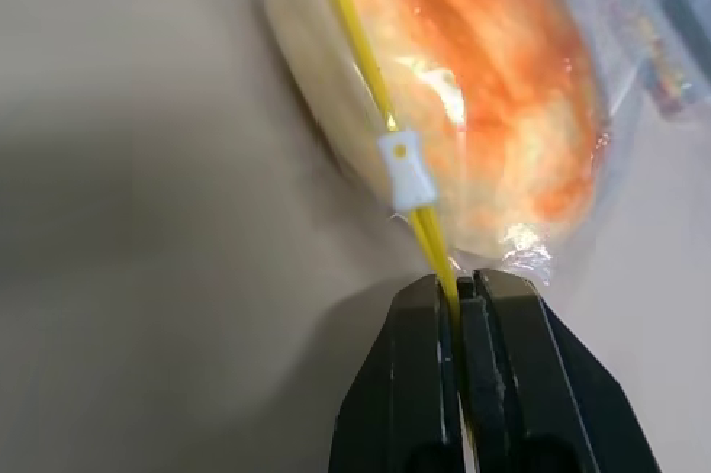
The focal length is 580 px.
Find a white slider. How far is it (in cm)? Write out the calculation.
Location: (412, 182)
Endpoints: (398, 132), (417, 207)
Size in the image = sqrt((417 - 398)**2 + (207 - 132)**2) = 77 px
Real size ~ 1.2 cm
Distance = focal length * real size / size in the image = 580 * 1.2 / 77 = 9.0 cm
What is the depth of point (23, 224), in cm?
7.4
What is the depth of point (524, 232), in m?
0.110
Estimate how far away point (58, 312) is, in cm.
7.2
